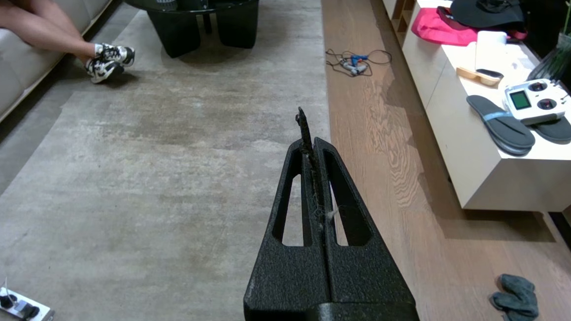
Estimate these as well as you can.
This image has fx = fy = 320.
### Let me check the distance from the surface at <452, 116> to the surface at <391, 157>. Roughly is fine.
~0.3 m.

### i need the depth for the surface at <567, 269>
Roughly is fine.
~1.2 m.

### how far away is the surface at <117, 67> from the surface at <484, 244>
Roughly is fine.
~2.0 m.

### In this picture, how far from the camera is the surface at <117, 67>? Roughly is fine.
~1.7 m.

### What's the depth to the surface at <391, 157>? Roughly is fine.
~1.5 m.

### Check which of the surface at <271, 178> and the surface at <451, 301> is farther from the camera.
The surface at <271, 178>.

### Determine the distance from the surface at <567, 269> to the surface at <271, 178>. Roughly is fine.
~1.2 m.

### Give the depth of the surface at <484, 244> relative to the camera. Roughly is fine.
~1.2 m.

